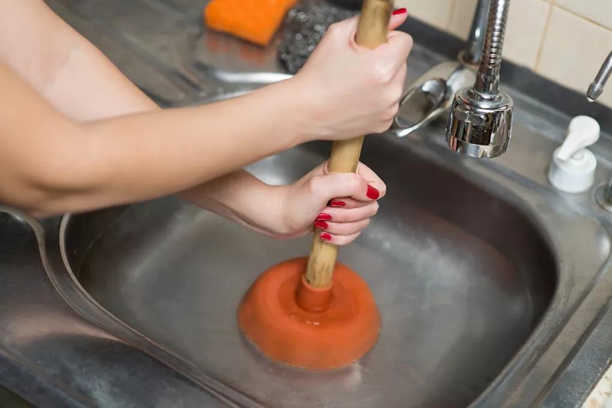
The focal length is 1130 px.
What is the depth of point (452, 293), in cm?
108.1
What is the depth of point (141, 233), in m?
1.105
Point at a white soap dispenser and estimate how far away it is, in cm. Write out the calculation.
Position in the image: (575, 157)
Edges: (565, 192), (587, 116)
Span in the image = √((587 - 565)² + (192 - 116)²) = 79 px
Actual span ≈ 7.0 cm
Depth = focal length × actual span / span in the image = 1130 × 7.0 / 79 = 100.1 cm
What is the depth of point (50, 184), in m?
0.747
